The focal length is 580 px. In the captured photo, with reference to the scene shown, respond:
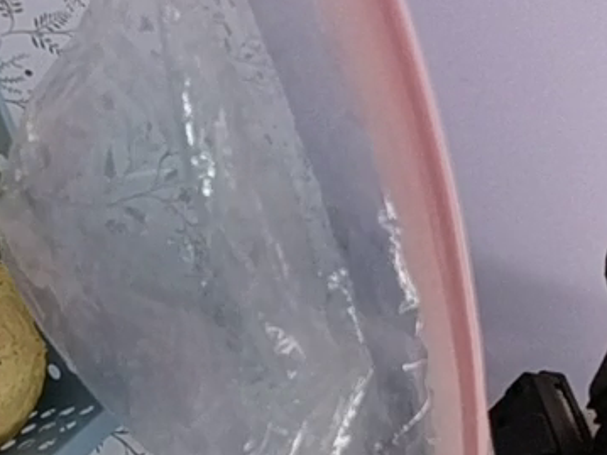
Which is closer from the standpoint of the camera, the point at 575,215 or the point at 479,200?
the point at 575,215

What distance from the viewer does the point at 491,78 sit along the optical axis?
72.2 cm

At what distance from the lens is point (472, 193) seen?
0.742 meters

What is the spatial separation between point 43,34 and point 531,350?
67.4 cm

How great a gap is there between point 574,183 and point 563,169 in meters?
0.022

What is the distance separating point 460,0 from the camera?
0.730m

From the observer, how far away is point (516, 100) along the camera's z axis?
28.00 inches

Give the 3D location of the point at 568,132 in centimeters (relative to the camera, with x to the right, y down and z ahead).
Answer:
(34.2, -12.4, 68.6)

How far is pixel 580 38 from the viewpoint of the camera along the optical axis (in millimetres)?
670

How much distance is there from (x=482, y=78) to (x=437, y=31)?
90 millimetres

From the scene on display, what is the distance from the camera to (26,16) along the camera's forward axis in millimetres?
385

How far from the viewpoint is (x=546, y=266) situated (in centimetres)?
70.7

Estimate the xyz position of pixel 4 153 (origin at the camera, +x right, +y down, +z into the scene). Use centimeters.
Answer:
(-13.8, -3.7, 24.2)

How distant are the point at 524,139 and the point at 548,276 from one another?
178 mm

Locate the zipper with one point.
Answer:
[435,227]

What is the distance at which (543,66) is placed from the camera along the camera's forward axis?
27.30 inches
